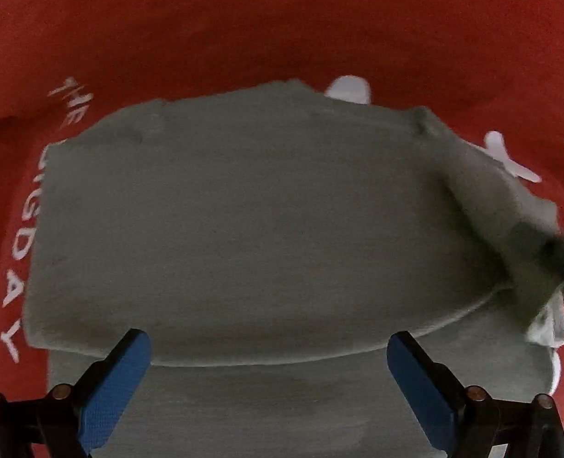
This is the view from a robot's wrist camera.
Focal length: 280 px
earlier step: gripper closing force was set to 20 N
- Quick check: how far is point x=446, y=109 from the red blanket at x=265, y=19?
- 19.1cm
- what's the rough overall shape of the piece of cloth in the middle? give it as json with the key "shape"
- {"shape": "rectangle"}
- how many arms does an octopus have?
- an octopus has eight arms.
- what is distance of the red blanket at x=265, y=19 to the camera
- 16.2cm
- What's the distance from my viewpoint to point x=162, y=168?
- 17.0cm
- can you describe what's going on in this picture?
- a piece of grey fabric is spread out on a red surface with white letters and shapes on it. two gripper fingers reach in from the bottom, and something dark and blurry is by the raised cloth on the right.
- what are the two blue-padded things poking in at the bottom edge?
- they're the fingers of the gripper.
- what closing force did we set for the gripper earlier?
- the gripper closing force was set to 20 N.
